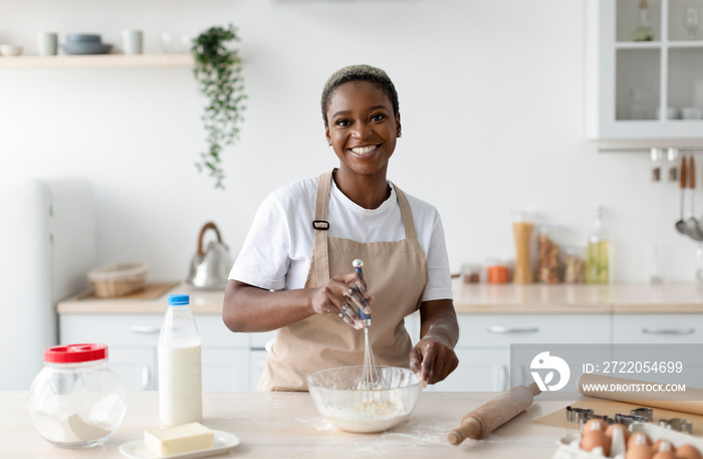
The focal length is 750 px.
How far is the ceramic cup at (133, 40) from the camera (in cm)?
315.0
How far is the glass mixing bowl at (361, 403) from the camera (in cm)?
132.5
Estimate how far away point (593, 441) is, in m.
1.094
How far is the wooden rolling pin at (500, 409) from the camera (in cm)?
133.6
